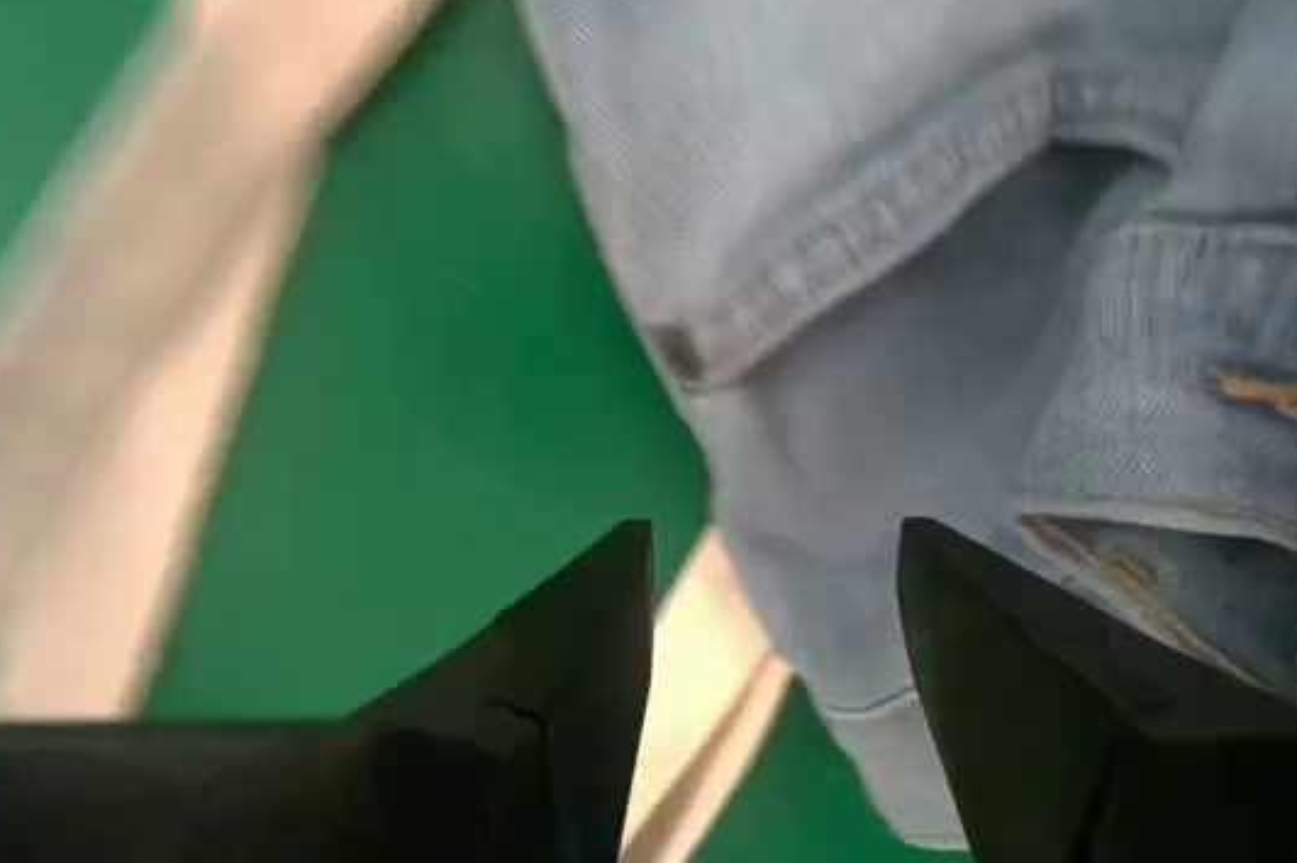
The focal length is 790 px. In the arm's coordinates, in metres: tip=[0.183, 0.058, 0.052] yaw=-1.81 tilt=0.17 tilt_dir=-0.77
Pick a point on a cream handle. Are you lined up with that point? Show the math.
Cream handle: pixel (174, 352)
Going straight down, the gripper lands at: (743, 474)
Error right in the image: about -0.108 m
Error up in the image: about 0.024 m
Image right, in the arm's axes = (cos(yaw), sin(yaw)) = (cos(-1.81), sin(-1.81)) = (-0.237, -0.972)
Image up, in the arm's axes = (-sin(yaw), cos(yaw)) = (0.972, -0.237)
Move = error right * image right + error up * image up = -0.108 * (-0.237, -0.972) + 0.024 * (0.972, -0.237) = (0.049, 0.099) m
New position = tip + move = (0.183, 0.058) + (0.049, 0.099) = (0.232, 0.157) m
Distance to move = sqrt(0.049^2 + 0.099^2) = 0.110 m
Lined up (within 0.02 m)? 0.110 >= 0.02, so no
